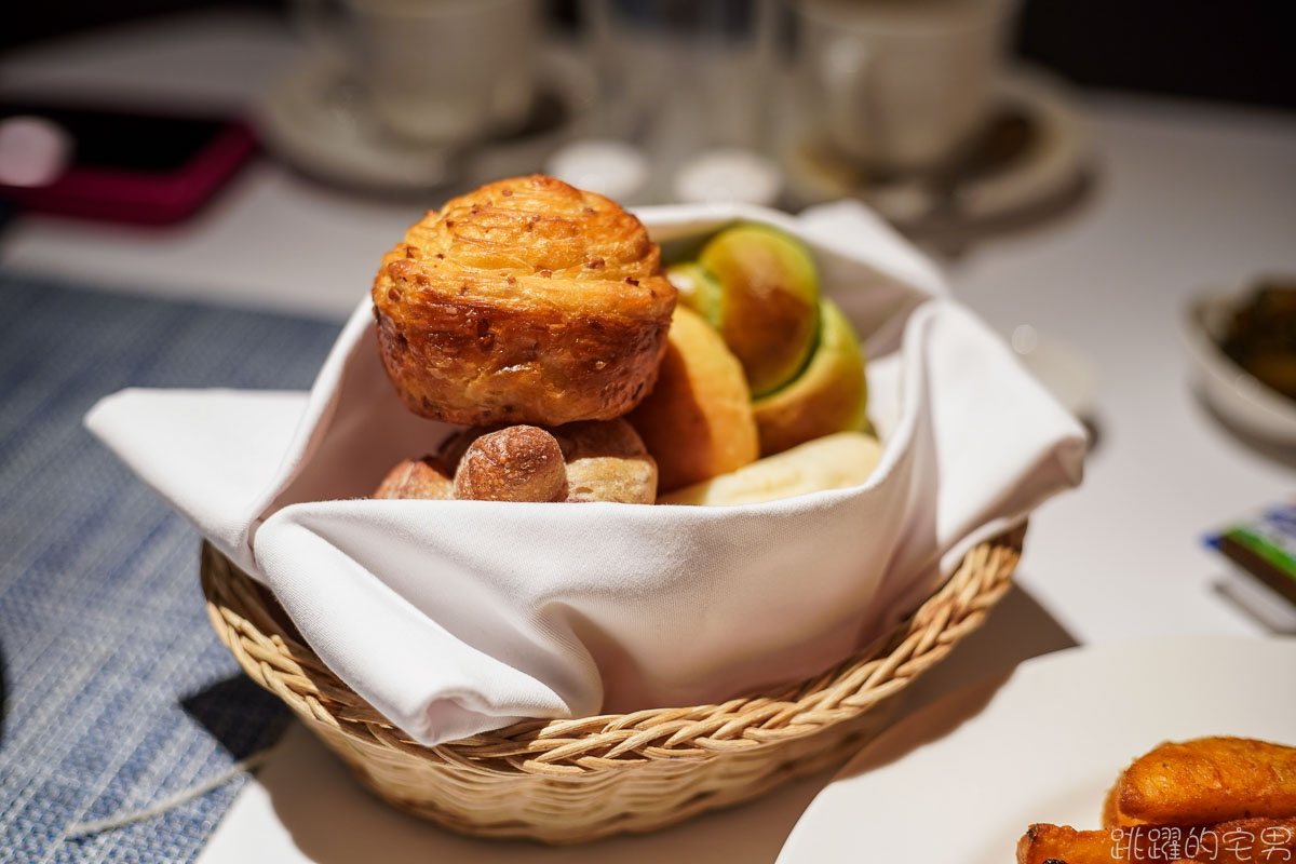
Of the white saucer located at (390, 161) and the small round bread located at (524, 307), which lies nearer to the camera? The small round bread.
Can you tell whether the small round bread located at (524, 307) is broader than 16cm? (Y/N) N.
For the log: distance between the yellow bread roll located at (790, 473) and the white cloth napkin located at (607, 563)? 6.9cm.
